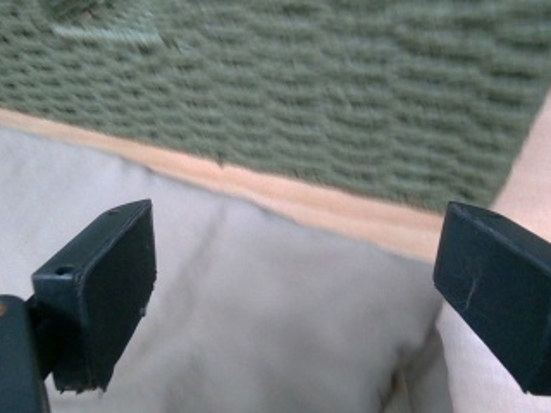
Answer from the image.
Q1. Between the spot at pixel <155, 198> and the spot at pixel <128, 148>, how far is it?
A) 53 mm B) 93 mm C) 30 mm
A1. A)

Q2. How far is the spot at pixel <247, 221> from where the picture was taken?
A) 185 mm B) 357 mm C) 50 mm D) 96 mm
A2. A)

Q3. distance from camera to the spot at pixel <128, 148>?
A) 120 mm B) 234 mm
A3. B)

